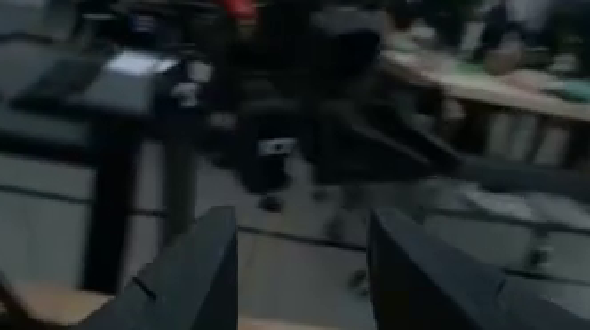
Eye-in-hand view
> In this picture, how far from the camera is the spot at (119, 73), in cm?
128.4
> Is the spot at (324, 141) less than 90 cm out from the lens?
Yes
> How far does the spot at (185, 96) lie from the point of view of this shot, in cm?
74.2
> the depth at the spot at (265, 325), in cm?
98.8
> Give me the direct distance from the spot at (77, 102) to the spot at (317, 96). (Unit: cm)
84.5
> Is the gap between the camera and the spot at (77, 102) smaller than 50 cm?
No
